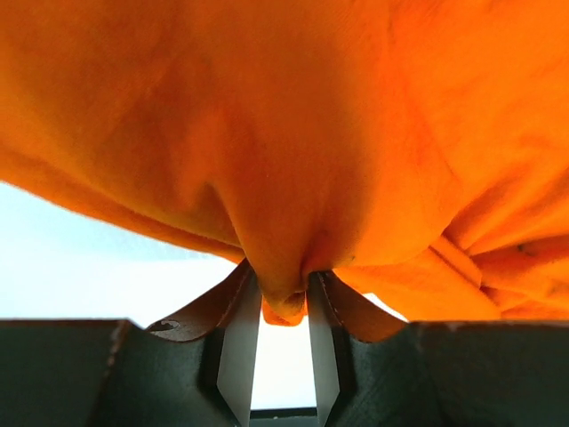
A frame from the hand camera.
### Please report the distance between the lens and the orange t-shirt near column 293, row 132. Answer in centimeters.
10 centimeters.

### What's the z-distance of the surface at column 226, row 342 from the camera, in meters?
0.07 meters.

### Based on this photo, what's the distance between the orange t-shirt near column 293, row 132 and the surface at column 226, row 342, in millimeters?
61 millimeters.

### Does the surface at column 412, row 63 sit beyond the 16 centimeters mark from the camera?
No.

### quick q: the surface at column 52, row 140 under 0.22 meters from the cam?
Yes.

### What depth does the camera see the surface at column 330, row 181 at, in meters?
0.11 meters.

